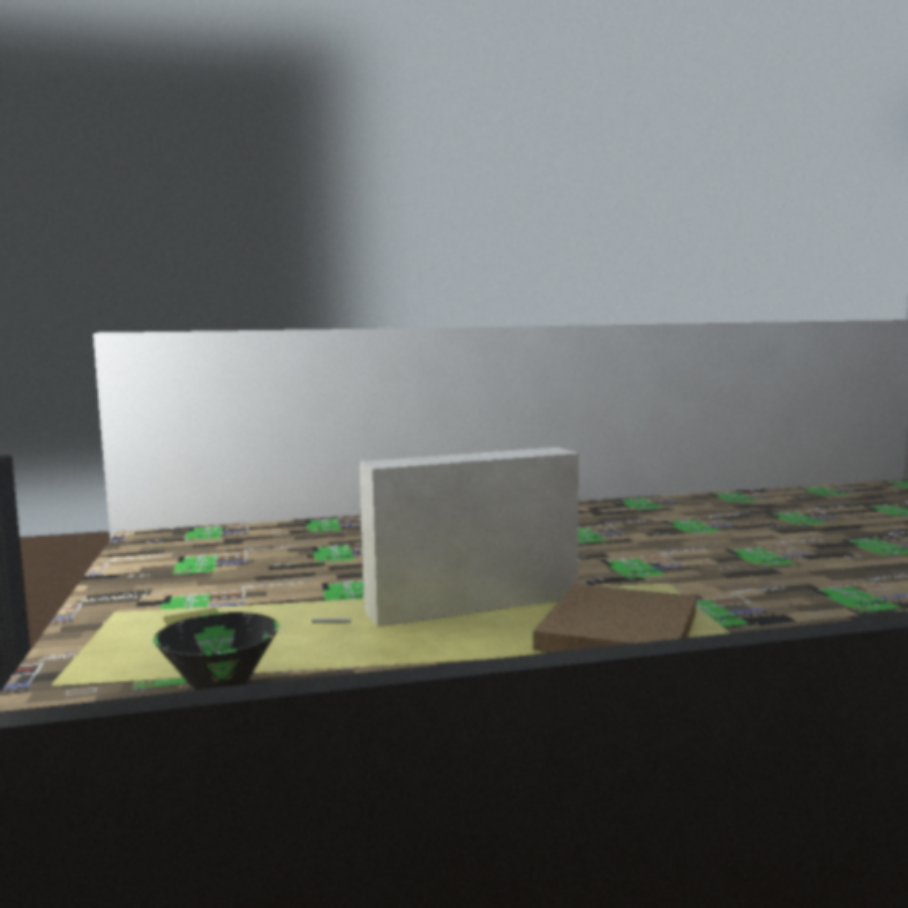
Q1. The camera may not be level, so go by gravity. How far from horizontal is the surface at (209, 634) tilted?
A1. 58°

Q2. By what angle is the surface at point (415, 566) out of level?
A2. 90°

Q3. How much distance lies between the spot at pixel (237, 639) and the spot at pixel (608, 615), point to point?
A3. 38.9 cm

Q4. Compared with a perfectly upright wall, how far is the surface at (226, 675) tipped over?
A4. 32°

